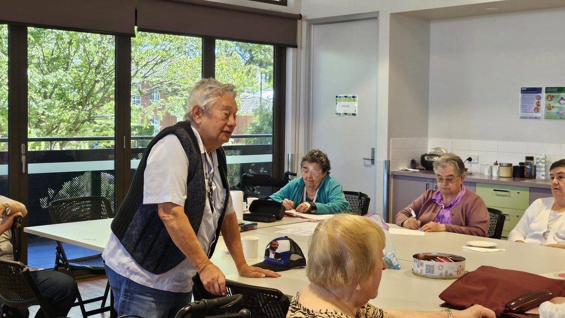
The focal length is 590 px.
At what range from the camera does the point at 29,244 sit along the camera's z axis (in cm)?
505

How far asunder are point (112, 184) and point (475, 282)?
12.7 ft

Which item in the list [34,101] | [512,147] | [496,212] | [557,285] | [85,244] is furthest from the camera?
[512,147]

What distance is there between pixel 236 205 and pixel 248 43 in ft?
10.1

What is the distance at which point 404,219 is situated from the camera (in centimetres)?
396

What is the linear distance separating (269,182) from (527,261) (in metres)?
3.14

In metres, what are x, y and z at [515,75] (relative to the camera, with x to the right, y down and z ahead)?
(2.29, -0.83, 5.84)

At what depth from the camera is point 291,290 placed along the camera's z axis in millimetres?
2338

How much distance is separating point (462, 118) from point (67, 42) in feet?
13.0

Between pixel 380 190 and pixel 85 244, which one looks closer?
pixel 85 244

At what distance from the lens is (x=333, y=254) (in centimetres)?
173

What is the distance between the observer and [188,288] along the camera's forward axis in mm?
2307

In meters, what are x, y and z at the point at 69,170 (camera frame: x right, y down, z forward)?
(-1.85, 0.10, 5.17)

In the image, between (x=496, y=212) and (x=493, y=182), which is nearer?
(x=496, y=212)

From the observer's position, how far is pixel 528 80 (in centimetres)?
575

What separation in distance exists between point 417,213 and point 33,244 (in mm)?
3226

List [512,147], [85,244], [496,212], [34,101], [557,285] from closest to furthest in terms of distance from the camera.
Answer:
[557,285] → [85,244] → [496,212] → [34,101] → [512,147]

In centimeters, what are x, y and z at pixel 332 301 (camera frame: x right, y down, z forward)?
(15, 42, 176)

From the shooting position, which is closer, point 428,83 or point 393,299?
point 393,299

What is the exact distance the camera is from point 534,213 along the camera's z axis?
12.5 feet

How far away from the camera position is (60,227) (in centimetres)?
361

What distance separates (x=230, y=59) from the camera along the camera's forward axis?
620 centimetres

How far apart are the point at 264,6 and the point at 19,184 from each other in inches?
121
